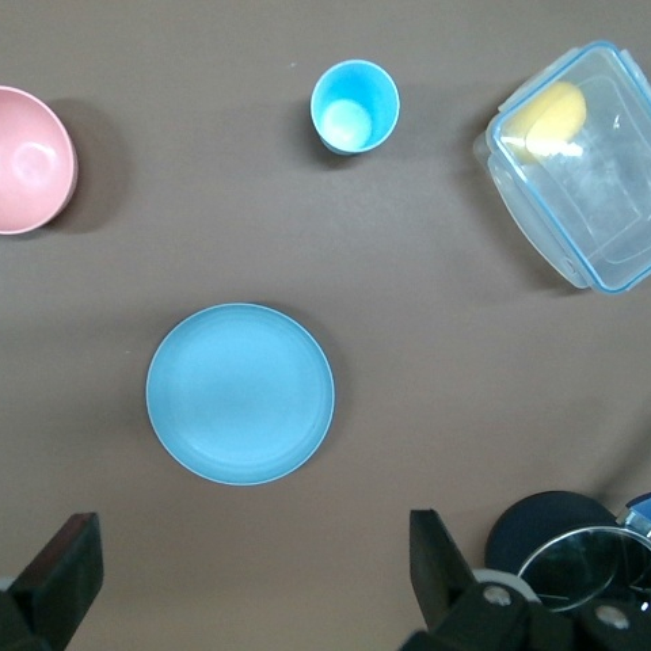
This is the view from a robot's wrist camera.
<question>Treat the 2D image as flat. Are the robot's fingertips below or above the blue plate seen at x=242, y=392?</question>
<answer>The robot's fingertips appear below the blue plate seen at x=242, y=392 in the 2D image.</answer>
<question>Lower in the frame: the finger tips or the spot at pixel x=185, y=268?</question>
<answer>In the frame, the finger tips appear lower than the spot at pixel x=185, y=268.</answer>
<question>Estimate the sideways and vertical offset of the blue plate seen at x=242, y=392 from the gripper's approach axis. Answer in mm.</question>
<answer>You'd move 41 millimetres to the left and 59 millimetres down.</answer>
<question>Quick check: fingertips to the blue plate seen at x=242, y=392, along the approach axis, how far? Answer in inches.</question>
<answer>Estimated 16.2 inches.</answer>
